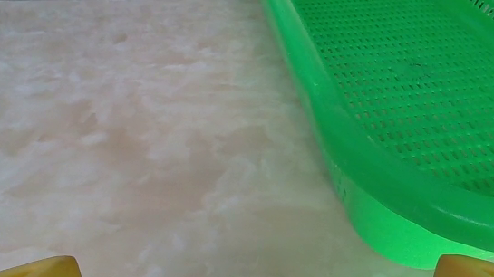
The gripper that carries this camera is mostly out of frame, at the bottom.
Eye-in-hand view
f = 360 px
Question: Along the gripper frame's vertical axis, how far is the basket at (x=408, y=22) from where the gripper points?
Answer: 2.6 cm up

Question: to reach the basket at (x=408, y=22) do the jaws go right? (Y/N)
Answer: Y

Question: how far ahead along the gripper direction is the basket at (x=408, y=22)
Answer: ~29.0 cm

